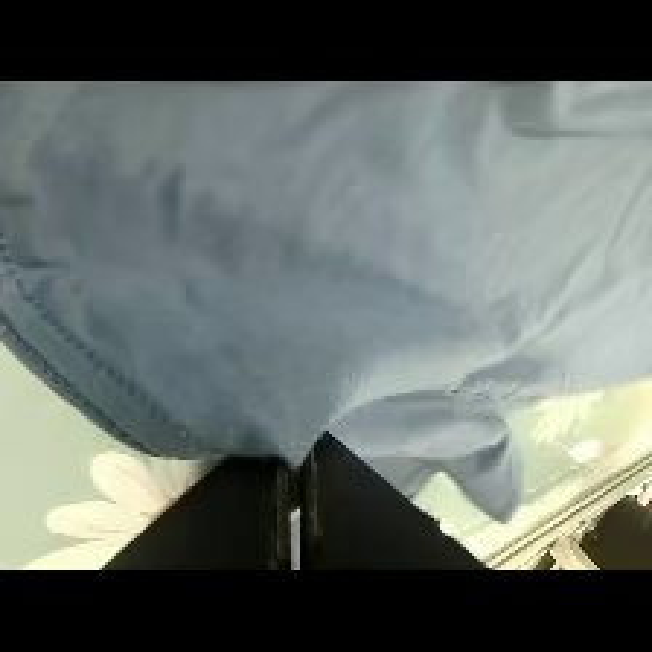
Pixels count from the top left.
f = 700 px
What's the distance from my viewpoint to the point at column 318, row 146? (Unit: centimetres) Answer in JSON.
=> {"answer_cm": 19.3}
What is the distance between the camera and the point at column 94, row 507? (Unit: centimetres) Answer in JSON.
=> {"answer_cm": 21.2}
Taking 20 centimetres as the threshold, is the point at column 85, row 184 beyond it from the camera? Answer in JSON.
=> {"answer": false}
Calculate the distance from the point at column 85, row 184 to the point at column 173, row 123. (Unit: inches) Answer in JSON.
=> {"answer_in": 0.9}
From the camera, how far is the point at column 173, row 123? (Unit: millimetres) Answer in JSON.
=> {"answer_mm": 158}
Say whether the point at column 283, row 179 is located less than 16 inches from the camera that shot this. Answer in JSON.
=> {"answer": true}
